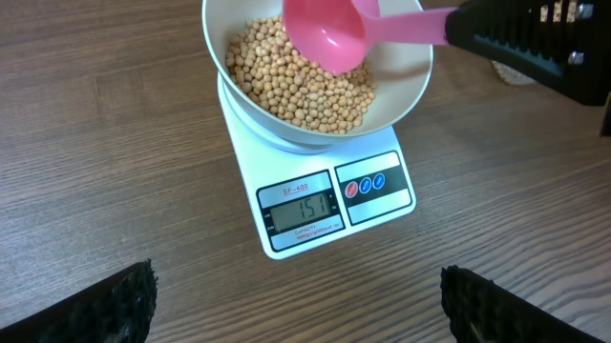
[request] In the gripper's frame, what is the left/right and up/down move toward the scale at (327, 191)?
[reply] Right 19 millimetres, down 64 millimetres
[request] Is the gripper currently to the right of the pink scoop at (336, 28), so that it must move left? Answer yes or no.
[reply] No
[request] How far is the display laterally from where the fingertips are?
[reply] Left 3 millimetres
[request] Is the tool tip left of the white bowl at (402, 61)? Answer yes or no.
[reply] Yes
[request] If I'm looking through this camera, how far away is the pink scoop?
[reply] 237 millimetres
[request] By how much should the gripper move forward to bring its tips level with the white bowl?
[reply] 202 millimetres
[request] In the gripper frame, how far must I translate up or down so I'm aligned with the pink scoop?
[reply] Up 67 millimetres
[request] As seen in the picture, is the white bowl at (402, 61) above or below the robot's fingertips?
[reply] Above
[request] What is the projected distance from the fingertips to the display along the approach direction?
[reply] 154 millimetres
